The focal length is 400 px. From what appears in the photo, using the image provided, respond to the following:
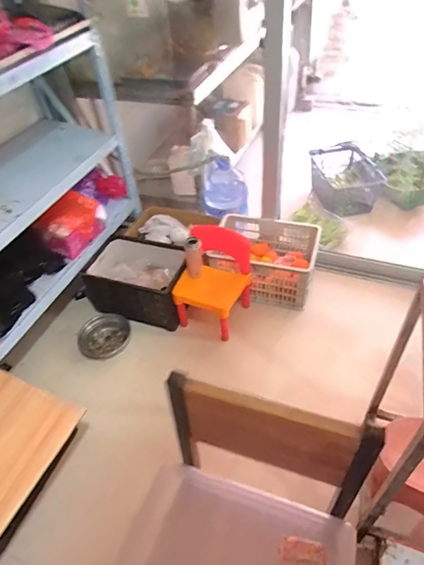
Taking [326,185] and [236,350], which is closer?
[236,350]

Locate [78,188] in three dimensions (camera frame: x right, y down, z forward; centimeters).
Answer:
(-57.2, -40.1, 171.1)

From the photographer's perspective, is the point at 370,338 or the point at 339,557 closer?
the point at 339,557

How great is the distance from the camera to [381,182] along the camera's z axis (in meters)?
2.038

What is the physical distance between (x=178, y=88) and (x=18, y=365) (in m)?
1.401

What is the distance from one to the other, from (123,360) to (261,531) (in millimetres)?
977

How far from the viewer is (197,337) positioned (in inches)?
69.32

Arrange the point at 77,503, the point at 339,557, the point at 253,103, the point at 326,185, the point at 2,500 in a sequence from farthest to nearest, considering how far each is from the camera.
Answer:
the point at 253,103
the point at 326,185
the point at 77,503
the point at 2,500
the point at 339,557

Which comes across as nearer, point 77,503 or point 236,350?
point 77,503

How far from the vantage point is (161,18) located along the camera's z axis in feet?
5.610

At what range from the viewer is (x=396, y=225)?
207.7cm

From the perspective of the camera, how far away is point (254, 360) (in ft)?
5.439

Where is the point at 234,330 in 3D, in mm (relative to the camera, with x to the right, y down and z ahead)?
(100, 216, 1785)

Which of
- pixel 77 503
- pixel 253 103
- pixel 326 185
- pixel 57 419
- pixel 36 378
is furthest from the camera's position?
pixel 253 103

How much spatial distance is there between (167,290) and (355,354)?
2.542 feet

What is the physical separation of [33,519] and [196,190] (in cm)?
156.6

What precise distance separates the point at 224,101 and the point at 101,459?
2180 mm

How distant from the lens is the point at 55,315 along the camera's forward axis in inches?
71.01

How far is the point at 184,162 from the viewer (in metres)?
2.030

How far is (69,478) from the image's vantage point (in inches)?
57.11

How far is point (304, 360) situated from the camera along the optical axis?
1595 mm

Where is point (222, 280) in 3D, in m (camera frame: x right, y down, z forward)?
(0.044, -0.007, 1.653)

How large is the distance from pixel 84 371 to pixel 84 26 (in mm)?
1308
